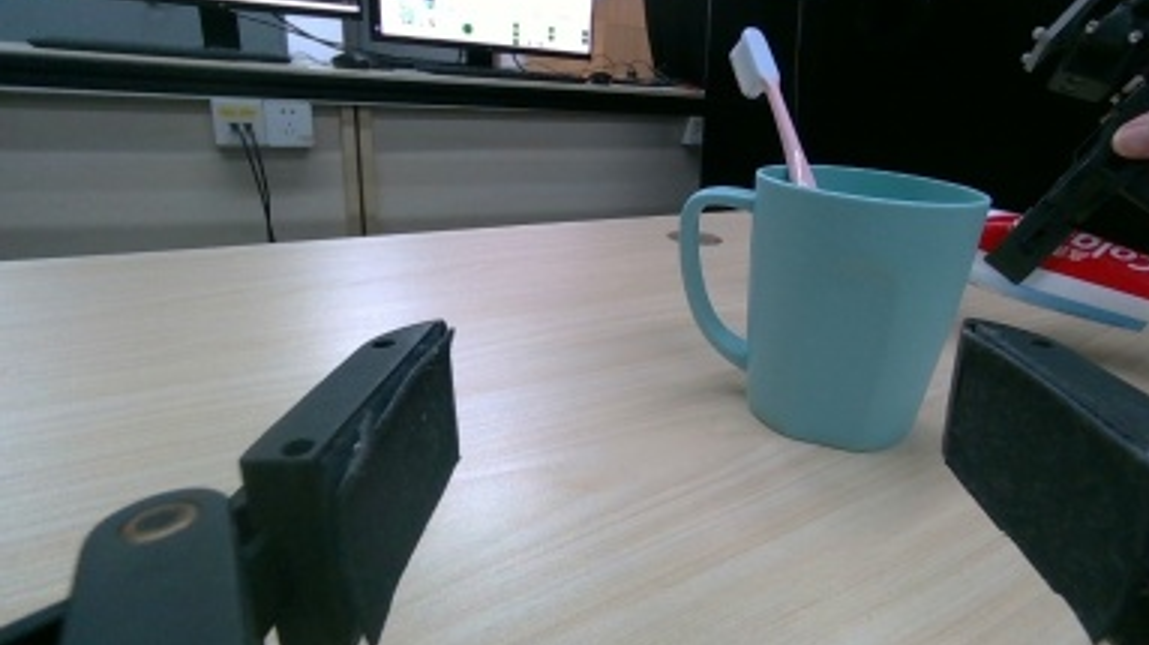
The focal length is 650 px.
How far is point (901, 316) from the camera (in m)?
0.23
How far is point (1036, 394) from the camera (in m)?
0.08
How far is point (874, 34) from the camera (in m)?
1.46
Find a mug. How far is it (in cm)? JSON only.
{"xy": [844, 307], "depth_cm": 23.3}
